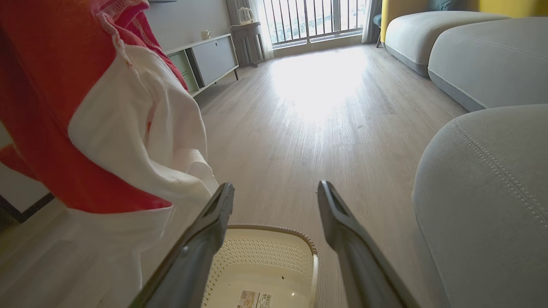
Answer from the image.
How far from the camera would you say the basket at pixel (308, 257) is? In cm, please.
Around 43.1 cm.
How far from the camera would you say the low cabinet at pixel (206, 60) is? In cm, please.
Around 180.9 cm.
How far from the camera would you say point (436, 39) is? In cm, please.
Around 114.7 cm.
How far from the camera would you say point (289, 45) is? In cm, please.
Around 316.5 cm.
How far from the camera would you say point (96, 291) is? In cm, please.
Around 59.7 cm.
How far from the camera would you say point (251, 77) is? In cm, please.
Around 246.5 cm.
